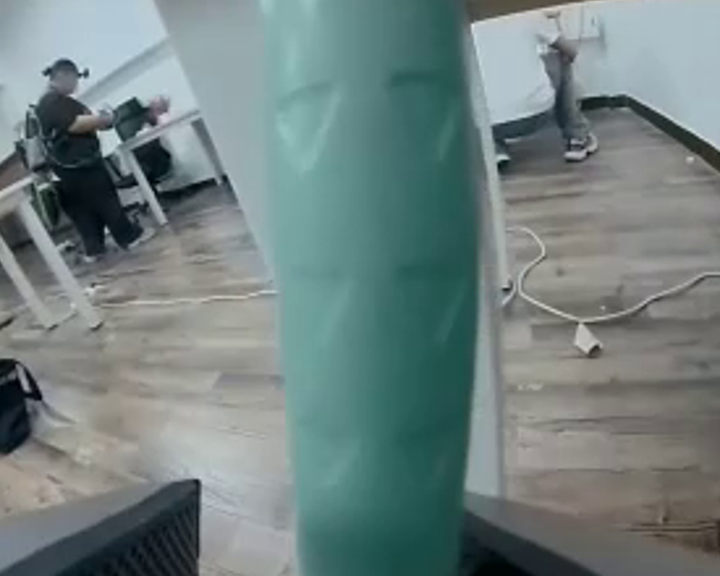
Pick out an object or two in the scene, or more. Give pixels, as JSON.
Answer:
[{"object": "leg", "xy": [202, 27]}, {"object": "mint-green broom handle", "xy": [370, 242]}]

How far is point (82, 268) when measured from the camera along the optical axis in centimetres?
269.2

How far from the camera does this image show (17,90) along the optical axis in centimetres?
340.5

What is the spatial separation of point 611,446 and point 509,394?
226 mm

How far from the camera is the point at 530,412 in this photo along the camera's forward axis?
75.0cm

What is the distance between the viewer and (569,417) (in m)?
0.71

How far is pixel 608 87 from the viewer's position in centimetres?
228.8

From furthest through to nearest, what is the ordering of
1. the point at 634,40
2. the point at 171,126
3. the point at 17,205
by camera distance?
the point at 171,126 → the point at 634,40 → the point at 17,205

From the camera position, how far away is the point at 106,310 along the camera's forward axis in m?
1.79

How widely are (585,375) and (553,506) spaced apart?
30.4 cm

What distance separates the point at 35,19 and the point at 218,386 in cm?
462.6

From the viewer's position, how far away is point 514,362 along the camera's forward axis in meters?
0.87

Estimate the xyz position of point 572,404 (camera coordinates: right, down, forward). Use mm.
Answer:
(421, 225, 737)

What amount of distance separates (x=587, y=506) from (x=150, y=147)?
4151 millimetres

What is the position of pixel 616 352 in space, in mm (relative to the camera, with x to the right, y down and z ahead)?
(563, 136, 808)

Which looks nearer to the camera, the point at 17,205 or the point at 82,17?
the point at 17,205

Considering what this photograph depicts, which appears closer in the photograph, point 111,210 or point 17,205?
point 17,205

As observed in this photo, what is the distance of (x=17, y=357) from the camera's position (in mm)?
1621
